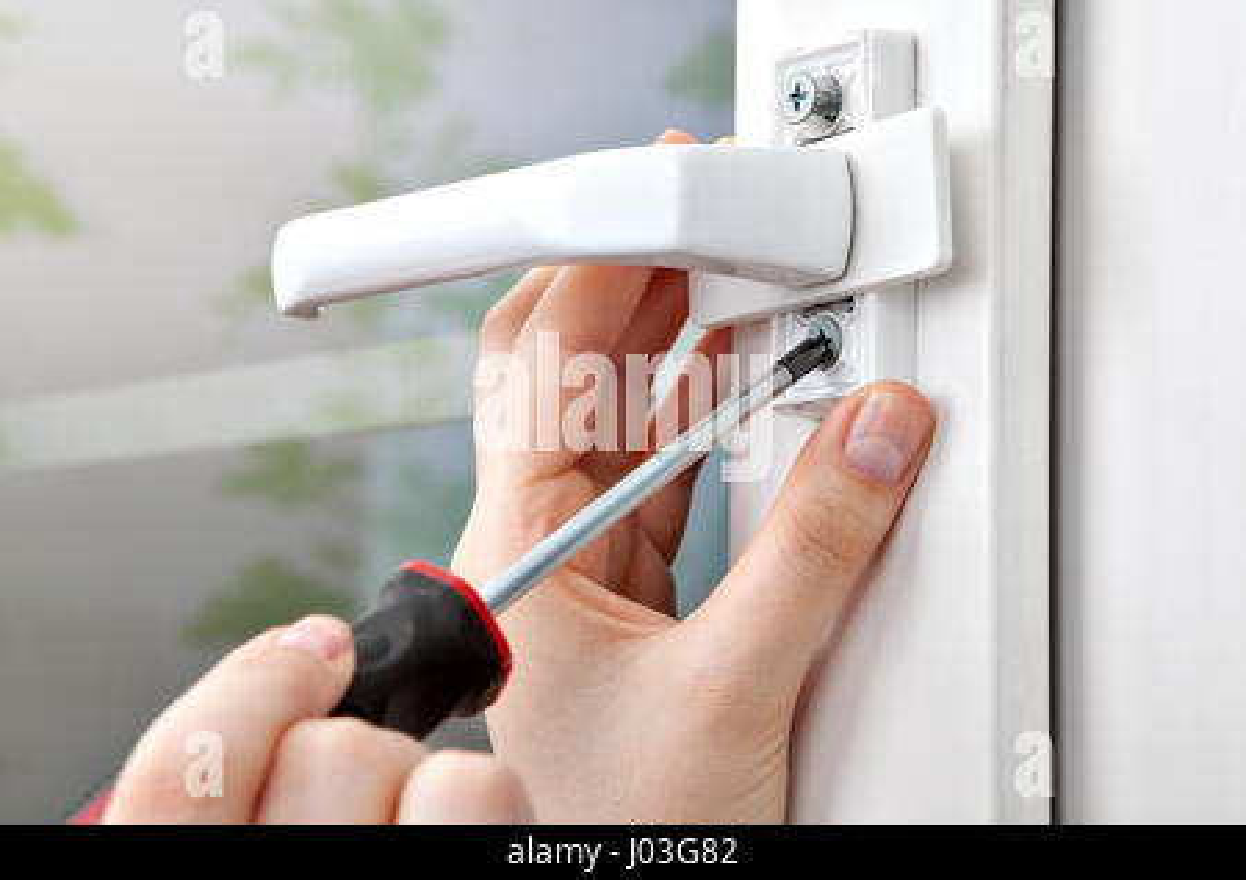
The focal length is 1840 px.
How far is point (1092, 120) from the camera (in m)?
0.354
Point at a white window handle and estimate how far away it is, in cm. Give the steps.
Location: (599, 222)
Opposite edges: (272, 261), (942, 172)
Size in pixels = √((942 - 272)² + (261 - 172)²) = 676 px
Physical size ≈ 13.2 cm
Depth = focal length × physical size / size in pixels = 1840 × 13.2 / 676 = 35.9 cm
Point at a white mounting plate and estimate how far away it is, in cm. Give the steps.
Location: (876, 222)
Opposite edges: (701, 325), (948, 156)
Size in pixels = √((948 - 701)² + (325 - 156)²) = 299 px
Physical size ≈ 5.8 cm
Depth = focal length × physical size / size in pixels = 1840 × 5.8 / 299 = 35.7 cm
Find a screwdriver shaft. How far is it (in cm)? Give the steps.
Location: (657, 471)
Opposite edges: (485, 601), (837, 333)
Size in pixels = √((837 - 485)² + (601 - 333)²) = 442 px
Physical size ≈ 8.8 cm
Depth = focal length × physical size / size in pixels = 1840 × 8.8 / 442 = 36.6 cm
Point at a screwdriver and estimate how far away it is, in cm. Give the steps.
Location: (458, 618)
Opposite edges: (336, 712), (840, 330)
Size in pixels = √((840 - 336)² + (712 - 330)²) = 632 px
Physical size ≈ 11.4 cm
Depth = focal length × physical size / size in pixels = 1840 × 11.4 / 632 = 33.2 cm
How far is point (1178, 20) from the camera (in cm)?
34.0
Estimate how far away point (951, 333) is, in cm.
36.1
